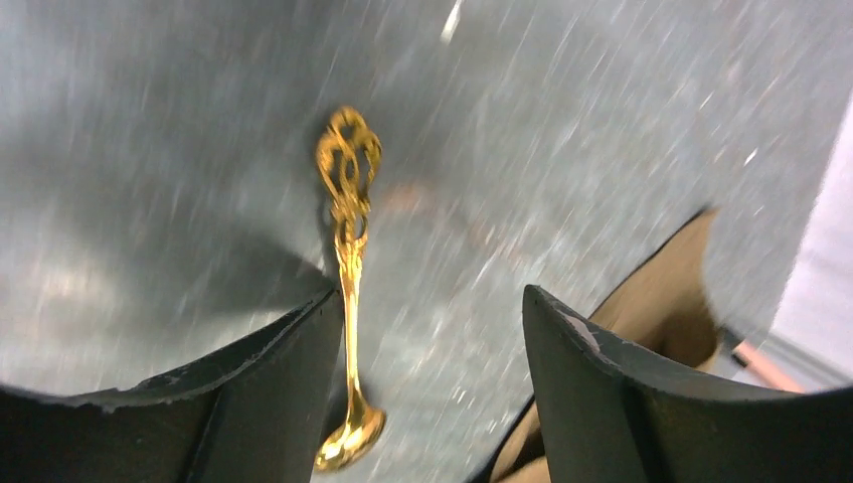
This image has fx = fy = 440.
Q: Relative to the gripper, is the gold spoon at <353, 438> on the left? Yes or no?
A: yes
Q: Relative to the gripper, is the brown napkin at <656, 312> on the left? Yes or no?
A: no
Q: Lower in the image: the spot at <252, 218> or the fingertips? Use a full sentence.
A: In the image, the fingertips appear lower than the spot at <252, 218>.
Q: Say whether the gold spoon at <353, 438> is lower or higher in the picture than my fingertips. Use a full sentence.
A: In the picture, the gold spoon at <353, 438> appears lower than the fingertips.
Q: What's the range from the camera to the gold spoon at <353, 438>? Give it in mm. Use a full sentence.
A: The gold spoon at <353, 438> sits 192mm from the camera.
